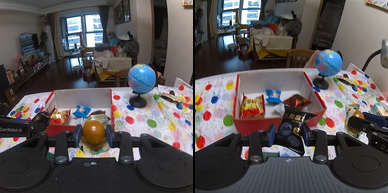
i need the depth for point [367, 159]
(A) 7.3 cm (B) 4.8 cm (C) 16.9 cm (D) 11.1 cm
(B) 4.8 cm
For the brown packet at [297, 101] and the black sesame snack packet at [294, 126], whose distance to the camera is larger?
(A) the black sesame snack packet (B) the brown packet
(B) the brown packet
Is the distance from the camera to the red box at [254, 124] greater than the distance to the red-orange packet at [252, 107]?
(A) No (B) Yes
(A) No
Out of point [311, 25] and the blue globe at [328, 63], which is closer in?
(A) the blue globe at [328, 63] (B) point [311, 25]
(A) the blue globe at [328, 63]
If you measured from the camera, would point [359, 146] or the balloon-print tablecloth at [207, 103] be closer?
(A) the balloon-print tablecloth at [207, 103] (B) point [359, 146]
(B) point [359, 146]
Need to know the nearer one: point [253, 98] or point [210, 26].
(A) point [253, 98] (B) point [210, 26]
(A) point [253, 98]
